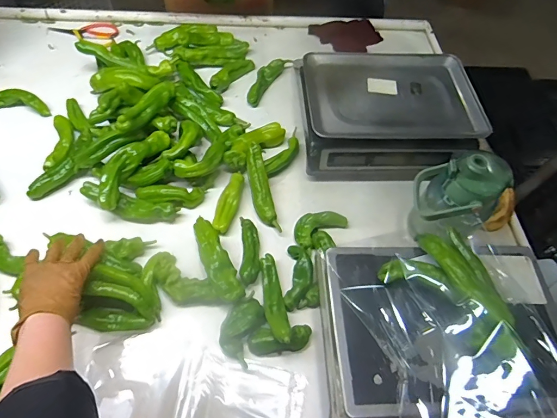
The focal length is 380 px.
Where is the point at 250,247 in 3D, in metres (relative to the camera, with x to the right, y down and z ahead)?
(-0.050, 0.068, 0.656)

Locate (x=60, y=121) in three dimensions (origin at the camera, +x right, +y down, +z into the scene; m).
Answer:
(-0.443, -0.177, 0.750)

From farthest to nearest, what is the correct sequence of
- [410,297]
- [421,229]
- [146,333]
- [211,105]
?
[211,105]
[421,229]
[146,333]
[410,297]

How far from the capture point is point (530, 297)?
0.55 metres

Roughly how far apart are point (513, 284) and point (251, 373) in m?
0.40

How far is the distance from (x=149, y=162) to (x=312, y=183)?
321mm

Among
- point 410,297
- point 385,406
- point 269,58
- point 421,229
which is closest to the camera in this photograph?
point 385,406

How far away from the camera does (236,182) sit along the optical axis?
0.71m

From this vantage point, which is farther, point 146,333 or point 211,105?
point 211,105

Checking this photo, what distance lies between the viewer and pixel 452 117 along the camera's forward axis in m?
0.74

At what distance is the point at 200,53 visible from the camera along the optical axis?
879 millimetres

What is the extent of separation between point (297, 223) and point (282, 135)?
0.668 feet

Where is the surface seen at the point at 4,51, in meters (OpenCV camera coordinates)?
(-0.663, -0.380, 0.886)

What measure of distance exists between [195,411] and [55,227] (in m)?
0.41

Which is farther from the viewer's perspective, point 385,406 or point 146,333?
point 146,333

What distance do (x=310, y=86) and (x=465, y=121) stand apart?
0.30 meters

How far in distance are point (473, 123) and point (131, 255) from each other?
2.203ft

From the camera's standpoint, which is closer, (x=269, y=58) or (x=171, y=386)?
(x=171, y=386)

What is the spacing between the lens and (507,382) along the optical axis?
0.49 metres

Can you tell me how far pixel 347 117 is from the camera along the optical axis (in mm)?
721

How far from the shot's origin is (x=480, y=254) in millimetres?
581

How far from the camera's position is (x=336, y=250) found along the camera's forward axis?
22.54 inches

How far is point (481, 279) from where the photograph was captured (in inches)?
20.72
